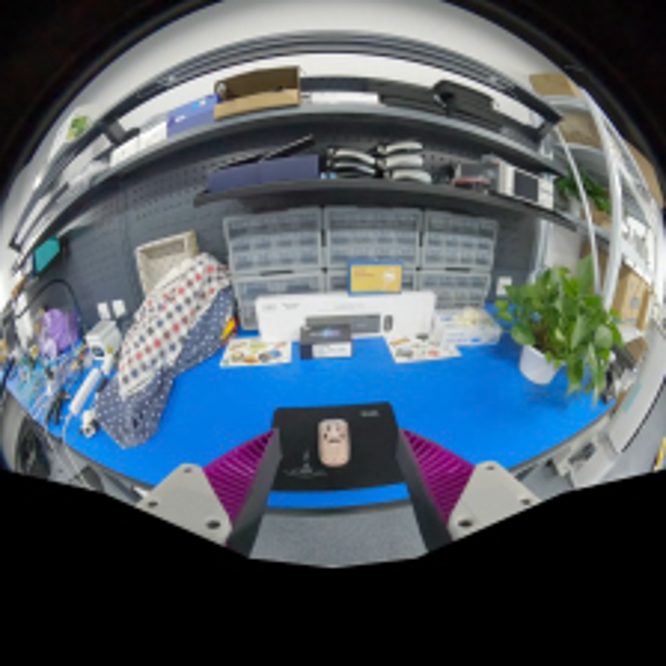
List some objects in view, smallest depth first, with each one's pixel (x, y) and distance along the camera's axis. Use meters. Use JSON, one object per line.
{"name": "pink computer mouse", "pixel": [334, 450], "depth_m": 0.441}
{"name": "patterned cloth", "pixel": [132, 420], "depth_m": 0.459}
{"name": "black mouse pad", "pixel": [373, 429], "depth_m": 0.504}
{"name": "patterned cloth", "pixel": [159, 331], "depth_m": 0.595}
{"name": "yellow box", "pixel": [364, 277], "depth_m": 0.711}
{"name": "small black box", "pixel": [334, 340], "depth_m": 0.712}
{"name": "white keyboard box", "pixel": [408, 313], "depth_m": 0.776}
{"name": "beige woven basket", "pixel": [156, 260], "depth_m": 0.831}

